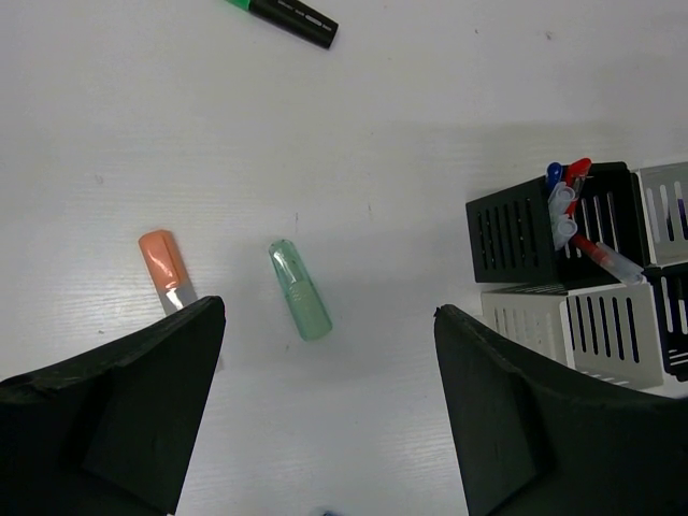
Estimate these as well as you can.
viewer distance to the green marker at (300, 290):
13.3 inches
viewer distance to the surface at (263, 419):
13.3 inches
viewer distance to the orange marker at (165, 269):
12.3 inches
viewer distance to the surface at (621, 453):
2.1 inches
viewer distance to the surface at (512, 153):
15.9 inches
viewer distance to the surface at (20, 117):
12.2 inches
